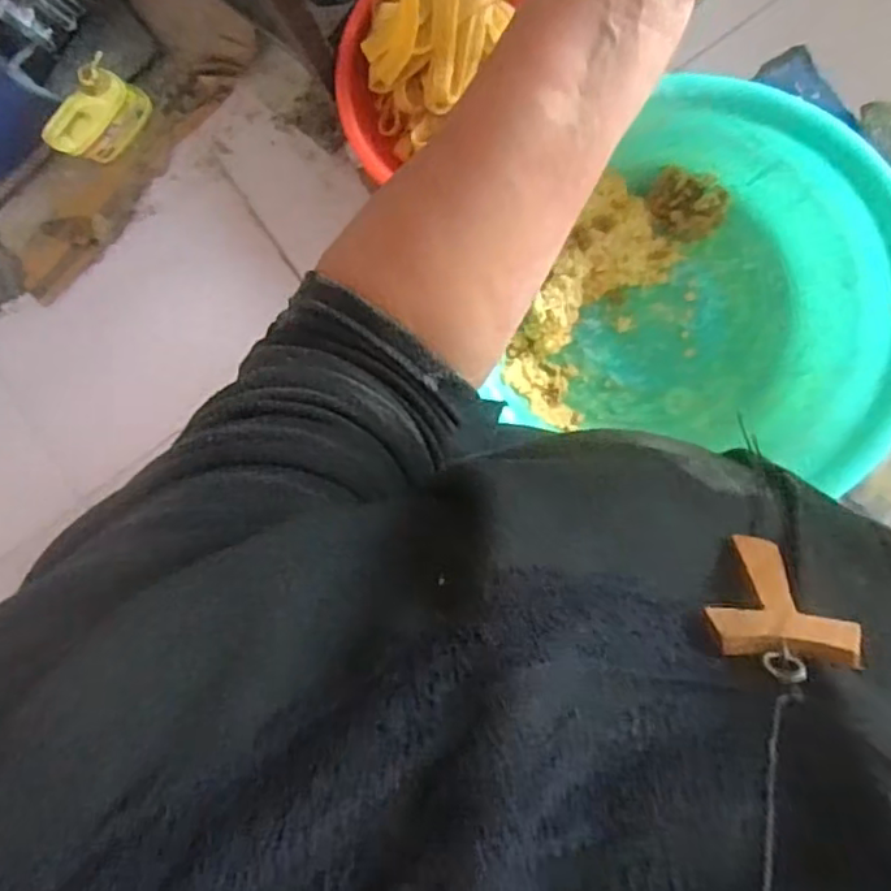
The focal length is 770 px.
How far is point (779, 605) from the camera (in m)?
0.186
